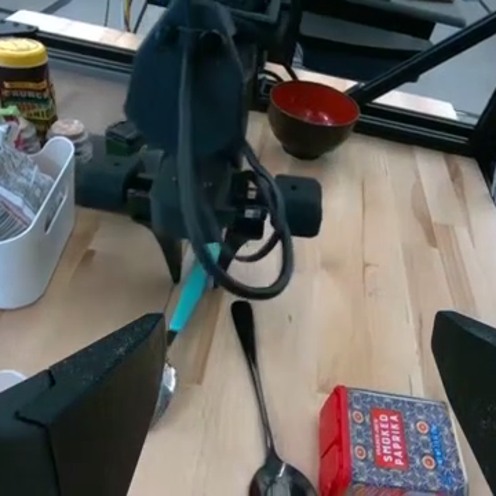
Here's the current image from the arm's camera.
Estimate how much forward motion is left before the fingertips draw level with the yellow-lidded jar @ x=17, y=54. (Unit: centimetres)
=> ~34.7 centimetres
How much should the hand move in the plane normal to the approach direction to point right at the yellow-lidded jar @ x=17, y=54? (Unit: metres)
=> left 0.236 metres and up 0.088 metres
